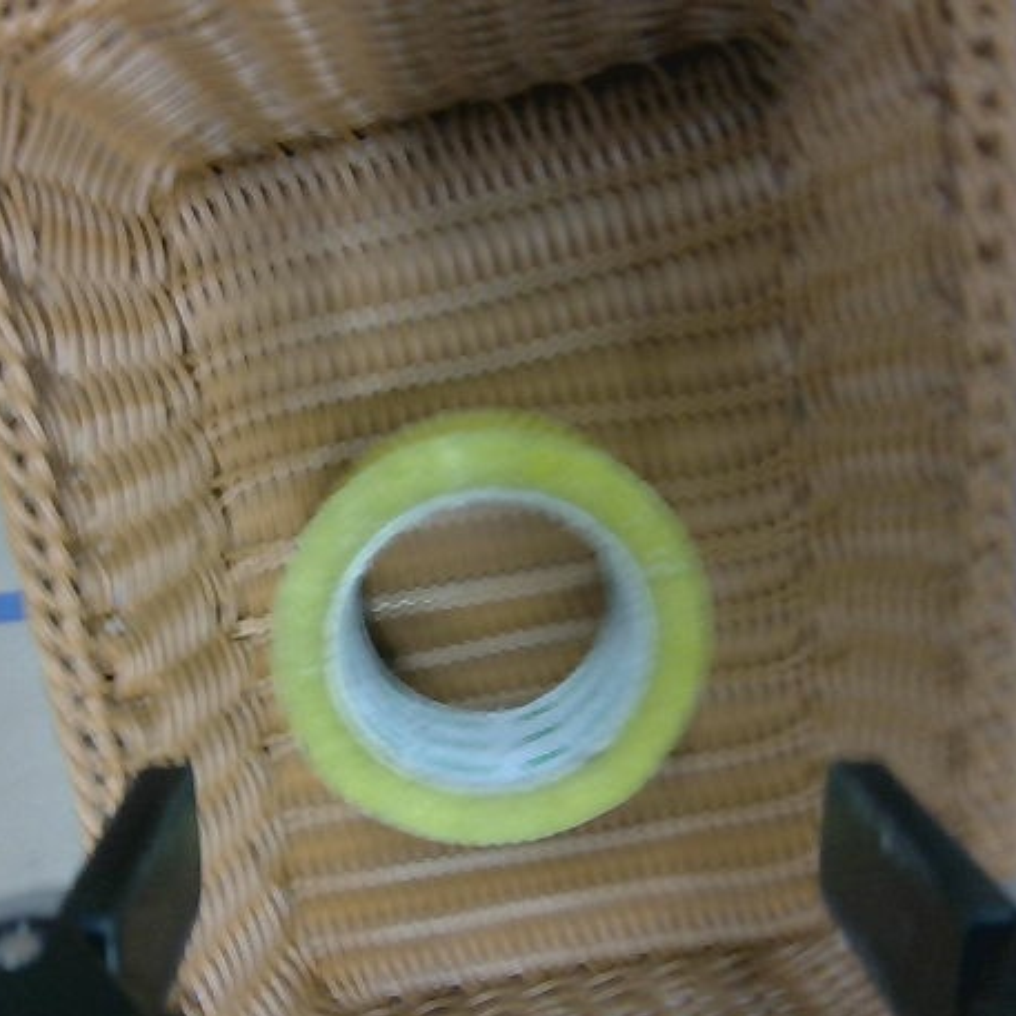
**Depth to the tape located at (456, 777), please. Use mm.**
It's about 275 mm away.

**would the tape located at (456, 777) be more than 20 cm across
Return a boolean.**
False

